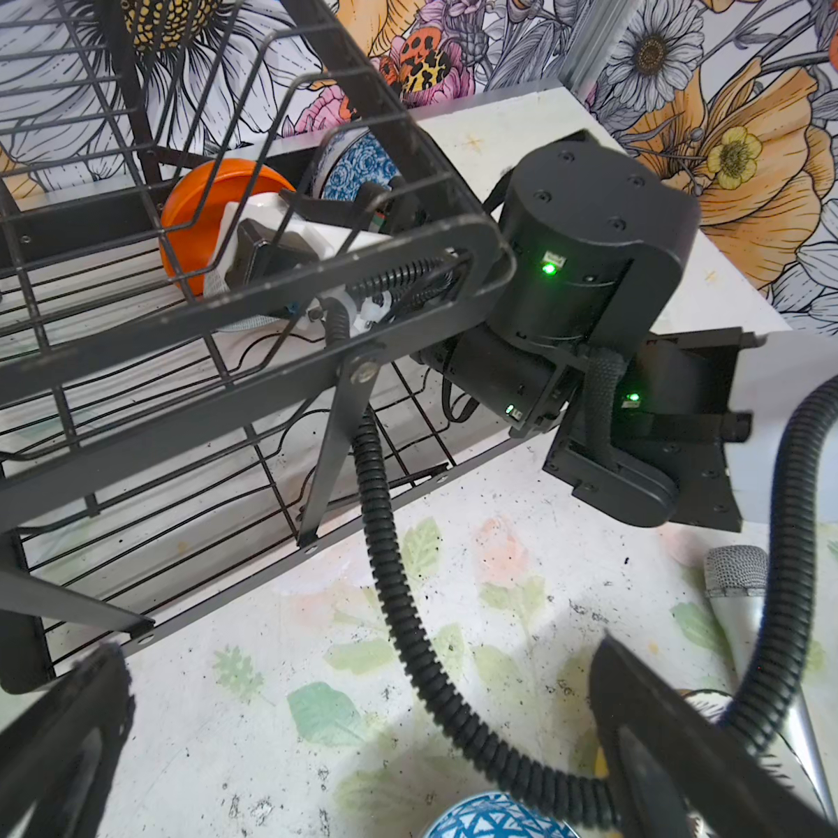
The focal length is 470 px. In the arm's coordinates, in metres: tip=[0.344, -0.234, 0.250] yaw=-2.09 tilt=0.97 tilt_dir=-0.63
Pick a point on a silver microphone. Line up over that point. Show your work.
Silver microphone: pixel (734, 565)
Going straight down, the gripper lands at: (298, 677)
Error right in the image ≈ 0.314 m
Error up in the image ≈ 0.064 m
Image right, in the arm's axes = (cos(yaw), sin(yaw)) = (cos(-2.09), sin(-2.09)) = (-0.496, -0.868)
Image up, in the arm's axes = (-sin(yaw), cos(yaw)) = (0.868, -0.496)
Move = error right × image right + error up × image up = 0.314 × (-0.496, -0.868) + 0.064 × (0.868, -0.496) = (-0.100, -0.304) m
Target = tip + move = (0.344, -0.234) + (-0.100, -0.304) = (0.244, -0.538) m
Distance to move = √((-0.100)² + (-0.304)²) = 0.320 m
Lined up before the move (within 0.02 m)? 0.320 ≥ 0.02, so no
